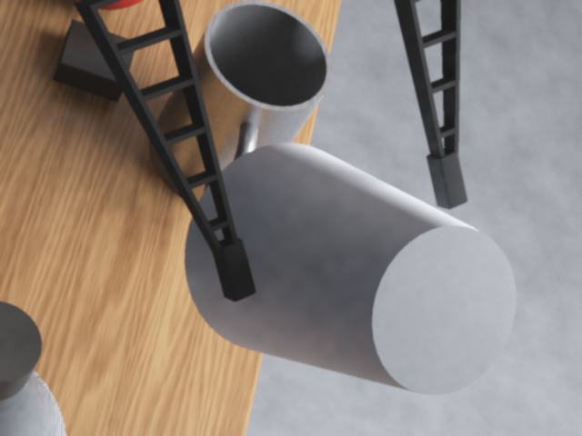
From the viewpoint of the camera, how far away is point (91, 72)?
3.364 feet

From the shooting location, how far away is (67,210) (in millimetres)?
992

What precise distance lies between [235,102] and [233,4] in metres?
0.063

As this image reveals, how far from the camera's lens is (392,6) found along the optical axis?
2.215 metres

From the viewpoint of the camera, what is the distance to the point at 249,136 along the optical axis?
949 mm

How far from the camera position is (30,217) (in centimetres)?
98.1

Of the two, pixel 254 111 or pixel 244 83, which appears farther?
pixel 244 83

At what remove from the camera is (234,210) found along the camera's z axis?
643mm

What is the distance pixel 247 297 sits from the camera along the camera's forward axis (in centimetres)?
63.0

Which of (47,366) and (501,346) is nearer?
(501,346)

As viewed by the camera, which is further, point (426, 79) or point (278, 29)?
point (278, 29)

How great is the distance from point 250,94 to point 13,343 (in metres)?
0.485

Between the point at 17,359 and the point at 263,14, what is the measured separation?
449 millimetres

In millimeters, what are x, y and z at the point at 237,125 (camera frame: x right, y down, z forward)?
(-29, -51, 961)

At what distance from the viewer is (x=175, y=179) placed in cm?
59.1

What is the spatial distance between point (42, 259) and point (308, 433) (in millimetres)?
913

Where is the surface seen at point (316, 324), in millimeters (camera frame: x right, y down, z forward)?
(9, 36, 598)
